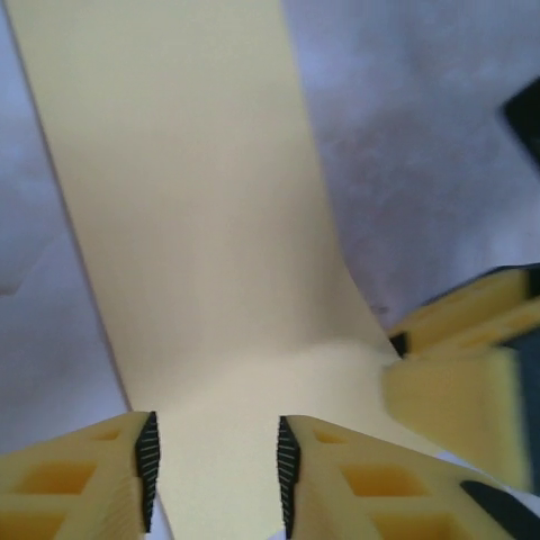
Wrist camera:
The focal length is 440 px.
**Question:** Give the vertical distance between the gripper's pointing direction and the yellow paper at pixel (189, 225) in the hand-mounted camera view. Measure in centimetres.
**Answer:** up 2.5

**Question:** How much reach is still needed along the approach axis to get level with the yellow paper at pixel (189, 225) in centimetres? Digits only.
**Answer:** 6.2

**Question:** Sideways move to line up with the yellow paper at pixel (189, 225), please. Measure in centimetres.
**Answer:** left 0.9

